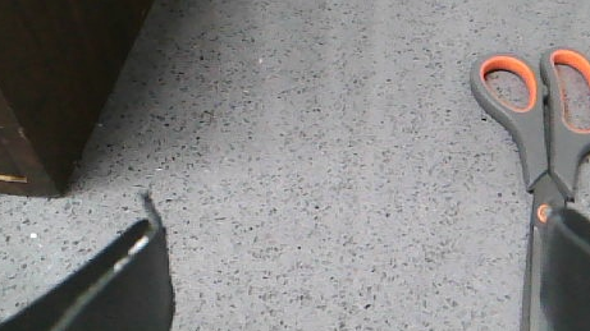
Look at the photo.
Q: left or right for the scissors
Reply in plain English.
A: Right for the scissors.
Q: Tool tip moves 100 mm along its heading. Still short of the scissors afterwards? True or false?
A: true
